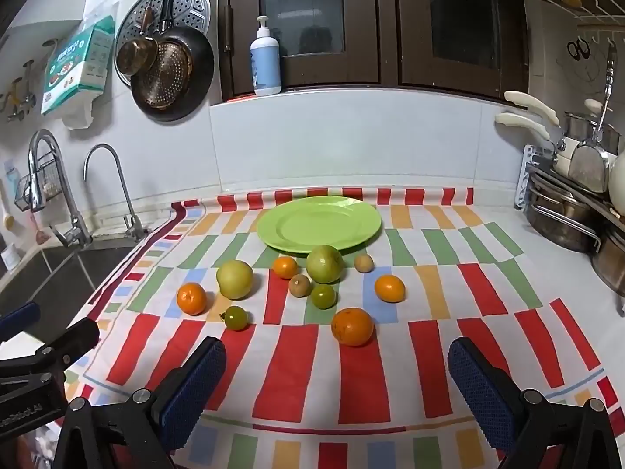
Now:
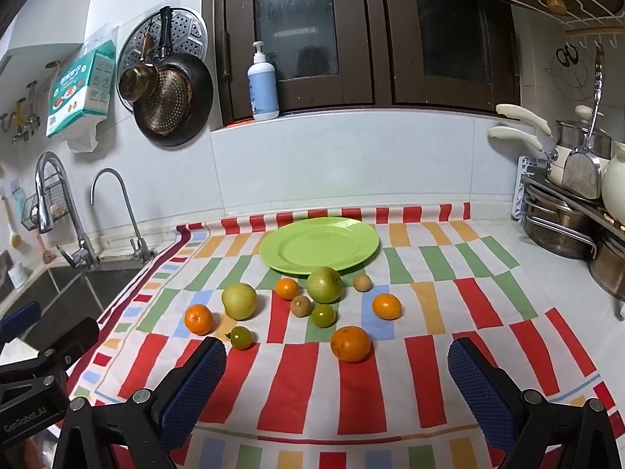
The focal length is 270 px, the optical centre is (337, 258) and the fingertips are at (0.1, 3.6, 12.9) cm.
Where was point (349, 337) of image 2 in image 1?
[351, 320]
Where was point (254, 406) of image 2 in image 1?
[249, 392]
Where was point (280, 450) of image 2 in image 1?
[277, 440]
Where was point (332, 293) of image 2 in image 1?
[333, 273]
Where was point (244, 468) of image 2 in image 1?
[239, 459]
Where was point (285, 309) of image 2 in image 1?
[282, 289]
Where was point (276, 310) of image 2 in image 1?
[273, 290]
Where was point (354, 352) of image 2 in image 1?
[355, 336]
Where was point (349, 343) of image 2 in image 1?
[351, 325]
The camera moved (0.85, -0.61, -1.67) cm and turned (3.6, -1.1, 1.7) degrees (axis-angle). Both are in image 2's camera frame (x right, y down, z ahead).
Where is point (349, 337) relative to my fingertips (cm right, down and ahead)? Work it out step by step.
Same point in image 1: (351, 320)
Lens distortion: too large to triangulate
Depth ≈ 26.7 cm
Right of the camera ≈ 1.3 cm
Down from the camera ≈ 8.1 cm
Offset = (right, down, depth) − fingertips = (1.3, 8.1, 26.7) − (0.1, 3.6, 12.9) = (1.2, 4.5, 13.8) cm
Is that point where the fingertips would close? no
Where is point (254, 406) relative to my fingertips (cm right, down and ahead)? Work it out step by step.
Same point in image 1: (249, 392)
Lens distortion: too large to triangulate
Depth ≈ 22.9 cm
Right of the camera ≈ -8.2 cm
Down from the camera ≈ 14.7 cm
Offset = (right, down, depth) − fingertips = (-8.2, 14.7, 22.9) − (0.1, 3.6, 12.9) = (-8.3, 11.1, 10.0) cm
Is that point where the fingertips would close? no
